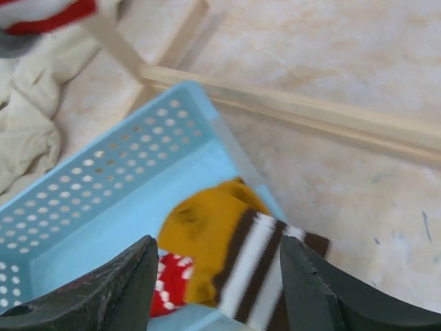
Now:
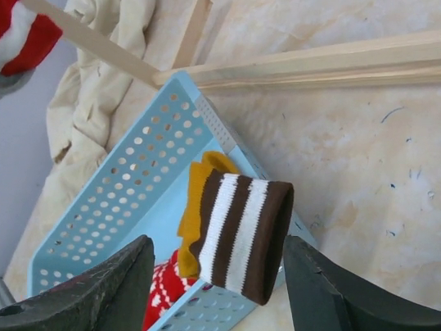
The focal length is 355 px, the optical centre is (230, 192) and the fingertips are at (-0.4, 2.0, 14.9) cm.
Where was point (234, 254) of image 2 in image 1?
[261, 295]
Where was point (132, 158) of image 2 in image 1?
[111, 153]
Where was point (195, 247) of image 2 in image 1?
[218, 279]
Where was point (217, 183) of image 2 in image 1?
[249, 221]
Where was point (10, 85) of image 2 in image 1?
[17, 48]
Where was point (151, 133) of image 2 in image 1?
[139, 132]
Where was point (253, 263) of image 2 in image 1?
[281, 307]
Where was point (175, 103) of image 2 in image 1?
[173, 110]
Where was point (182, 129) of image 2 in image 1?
[170, 135]
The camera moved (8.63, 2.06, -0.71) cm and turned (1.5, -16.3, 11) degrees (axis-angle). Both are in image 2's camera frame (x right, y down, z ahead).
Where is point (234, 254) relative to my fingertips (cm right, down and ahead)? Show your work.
In image 1: (261, 295)
Lens distortion: small
With the camera's turn undone = (261, 295) rotated by (-1.5, 16.3, -11) degrees = (391, 295)
Disparity in x = 391 - 234 = 157 px
Pixels from centre = 391 - 230 = 161 px
Depth = (focal length * move right - pixels from centre * move ahead) / disparity = (355 * 8.63 - 161 * (-0.71)) / 157 = (3063.65 - (-114.31)) / 157 = 3177.96 / 157 = 20.2 cm
Right of the camera = (x - centre x) * depth / focal length = (234 - 230) * 20.2 / 355 = 0.2 cm
Down from the camera = (y - centre y) * depth / focal length = (254 - 192) * 20.2 / 355 = 3.5 cm
Offset = (right, down, depth) - fingertips = (0.2, 3.5, 20.2) - (-0.4, 2.0, 14.9) = (0.6, 1.5, 5.3) cm
Between the fingers? no
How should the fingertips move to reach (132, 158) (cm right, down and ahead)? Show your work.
In image 1: (111, 153)
Lens distortion: small
With the camera's turn undone = (111, 153) rotated by (-1.5, 16.3, -11) degrees = (212, 177)
Disparity in x = 212 - 132 = 80 px
Pixels from centre = 212 - 230 = -18 px
Depth = (focal length * move right - pixels from centre * move ahead) / disparity = (355 * 8.63 - (-18) * (-0.71)) / 80 = (3063.65 - 12.78) / 80 = 3050.87 / 80 = 38.1 cm
Right of the camera = (x - centre x) * depth / focal length = (132 - 230) * 38.1 / 355 = -10.5 cm
Down from the camera = (y - centre y) * depth / focal length = (158 - 192) * 38.1 / 355 = -3.6 cm
Offset = (right, down, depth) - fingertips = (-10.5, -3.6, 38.1) - (-0.4, 2.0, 14.9) = (-10.1, -5.6, 23.2) cm
Between the fingers? no
